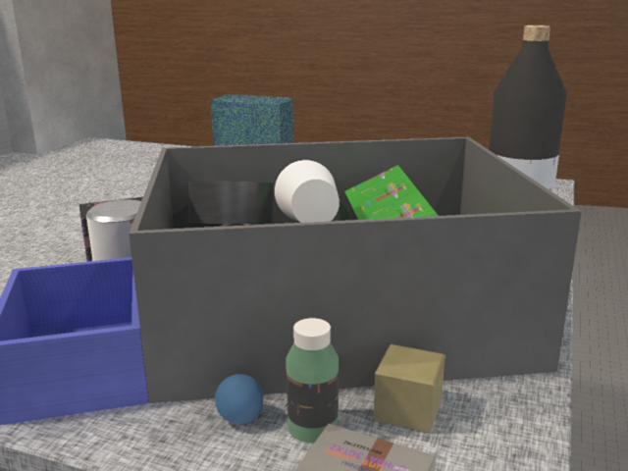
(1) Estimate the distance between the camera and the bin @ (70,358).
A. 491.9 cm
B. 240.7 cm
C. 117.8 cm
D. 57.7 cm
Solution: D.
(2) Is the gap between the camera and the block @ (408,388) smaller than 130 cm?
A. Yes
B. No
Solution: A.
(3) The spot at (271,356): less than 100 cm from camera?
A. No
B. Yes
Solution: B.
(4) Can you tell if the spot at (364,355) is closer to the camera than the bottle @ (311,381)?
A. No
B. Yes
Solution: A.
